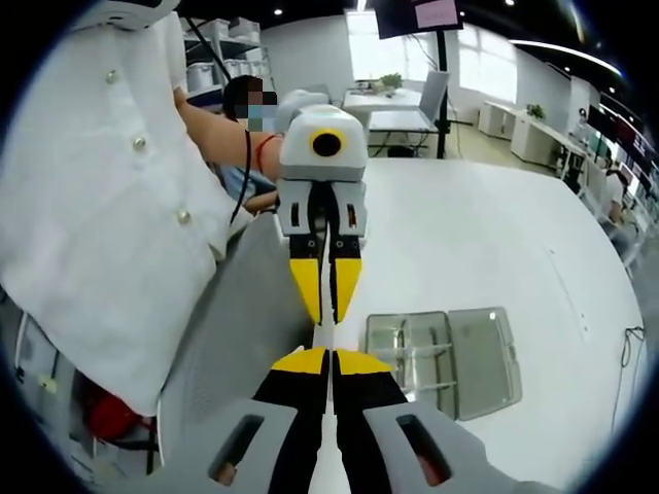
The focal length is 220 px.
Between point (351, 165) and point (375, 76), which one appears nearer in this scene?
point (351, 165)

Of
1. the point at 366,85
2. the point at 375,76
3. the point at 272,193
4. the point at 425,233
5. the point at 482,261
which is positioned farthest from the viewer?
the point at 375,76

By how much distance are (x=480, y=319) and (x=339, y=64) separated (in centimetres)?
449.0

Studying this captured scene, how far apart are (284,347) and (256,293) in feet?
0.308

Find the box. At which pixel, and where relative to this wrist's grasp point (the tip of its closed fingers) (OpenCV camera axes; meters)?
[432, 355], offset (0.149, 0.093, 0.146)

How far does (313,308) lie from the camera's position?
0.492ft

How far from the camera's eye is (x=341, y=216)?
182 mm

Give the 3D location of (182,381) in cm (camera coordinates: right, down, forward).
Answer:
(-15.3, 13.5, 15.8)

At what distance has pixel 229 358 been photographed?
0.729 ft

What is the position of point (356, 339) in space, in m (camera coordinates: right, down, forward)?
(0.041, 0.133, 0.312)

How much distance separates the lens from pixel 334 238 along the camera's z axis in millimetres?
173

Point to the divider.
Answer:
(327, 336)

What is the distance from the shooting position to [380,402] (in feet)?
0.198

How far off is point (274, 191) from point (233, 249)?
0.694 m

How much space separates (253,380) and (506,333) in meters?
0.376

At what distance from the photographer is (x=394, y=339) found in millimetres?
301

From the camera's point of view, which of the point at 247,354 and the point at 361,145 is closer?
the point at 361,145

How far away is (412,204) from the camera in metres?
0.523

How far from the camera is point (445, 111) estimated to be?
0.706 m
